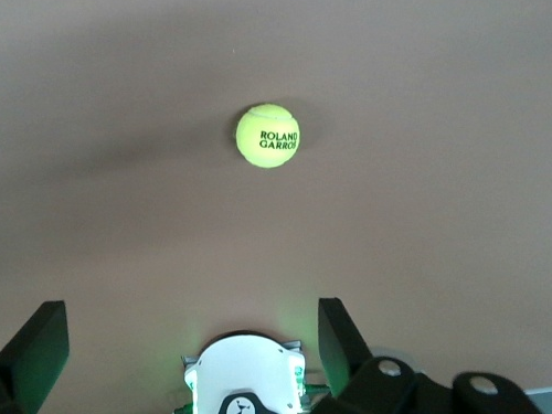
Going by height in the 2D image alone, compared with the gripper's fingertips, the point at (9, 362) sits lower.
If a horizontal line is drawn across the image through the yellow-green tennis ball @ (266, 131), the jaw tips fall below it.
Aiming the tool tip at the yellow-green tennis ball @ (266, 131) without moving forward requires 0.060 m to the right and 0.047 m up.
